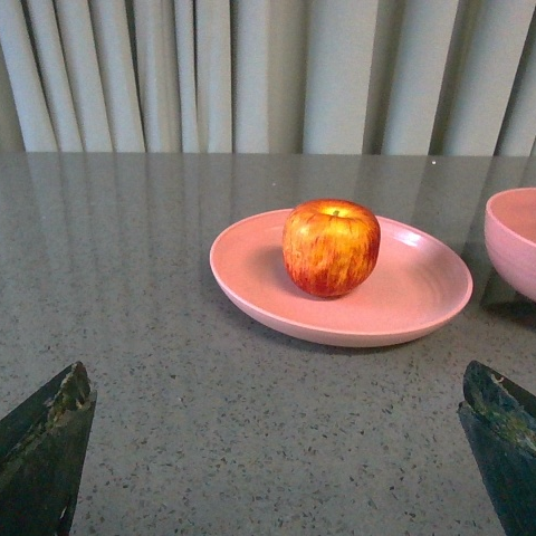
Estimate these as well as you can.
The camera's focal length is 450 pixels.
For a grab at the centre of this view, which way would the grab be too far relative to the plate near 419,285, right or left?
left
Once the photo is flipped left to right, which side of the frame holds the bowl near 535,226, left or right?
left
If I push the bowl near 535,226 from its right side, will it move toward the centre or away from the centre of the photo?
toward the centre
